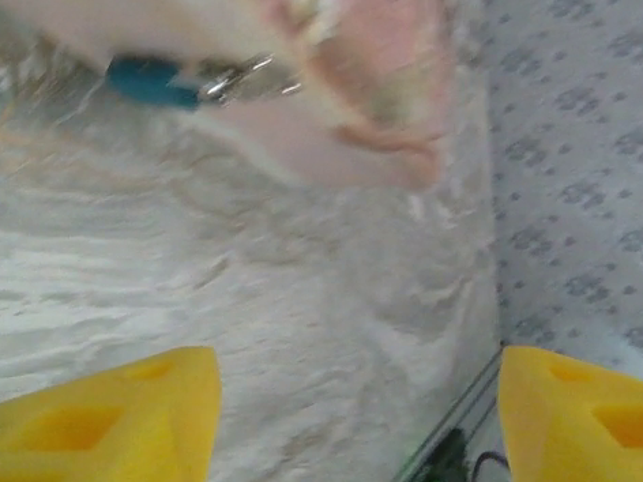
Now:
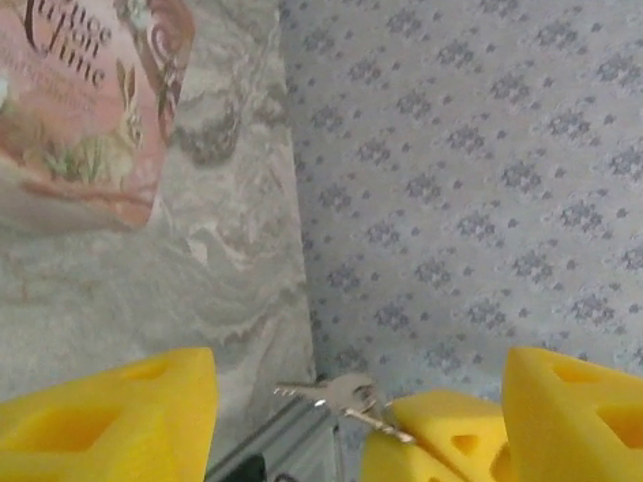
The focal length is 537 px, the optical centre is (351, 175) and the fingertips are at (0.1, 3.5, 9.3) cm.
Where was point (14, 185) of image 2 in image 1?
[327, 129]
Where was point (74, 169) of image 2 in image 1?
[385, 114]
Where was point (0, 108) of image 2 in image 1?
[327, 30]
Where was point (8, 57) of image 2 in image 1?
out of view
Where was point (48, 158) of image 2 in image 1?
[366, 98]
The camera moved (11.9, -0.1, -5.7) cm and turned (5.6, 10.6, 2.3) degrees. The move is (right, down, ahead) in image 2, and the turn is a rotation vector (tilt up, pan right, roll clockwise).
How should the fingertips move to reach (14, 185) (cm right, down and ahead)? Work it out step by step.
Same point in image 1: (327, 129)
Lens distortion: small
With the camera's turn undone = (327, 129) rotated by (-5.6, -10.6, -2.3) degrees = (225, 184)
Shift in x = 225 - 14 = 211 px
Pixels from centre = 225 - 351 = -126 px
Depth = (focal length * move right - pixels from centre * move ahead) / shift = (537 * 11.9 - (-126) * (-5.7)) / 211 = (6390.3 - 718.2) / 211 = 5672.1 / 211 = 26.9 cm
Right of the camera: about -17.1 cm
Down from the camera: about 0.5 cm
From the fingertips = (right, down, depth) - fingertips = (-17.1, 0.5, 26.9) - (0.1, 3.5, 9.3) = (-17.2, -3.0, 17.6) cm
Between the fingers? no
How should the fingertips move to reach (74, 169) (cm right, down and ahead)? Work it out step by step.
Same point in image 1: (385, 114)
Lens distortion: small
With the camera's turn undone = (385, 114) rotated by (-5.6, -10.6, -2.3) degrees = (284, 167)
Shift in x = 284 - 74 = 210 px
Pixels from centre = 284 - 351 = -67 px
Depth = (focal length * move right - pixels from centre * move ahead) / shift = (537 * 11.9 - (-67) * (-5.7)) / 210 = (6390.3 - 381.9) / 210 = 6008.4 / 210 = 28.6 cm
Right of the camera = (x - centre x) * depth / focal length = (74 - 351) * 28.6 / 537 = -14.8 cm
Down from the camera = (y - centre y) * depth / focal length = (169 - 175) * 28.6 / 537 = -0.3 cm
From the fingertips = (right, down, depth) - fingertips = (-14.8, -0.3, 28.6) - (0.1, 3.5, 9.3) = (-14.9, -3.8, 19.3) cm
Between the fingers? no
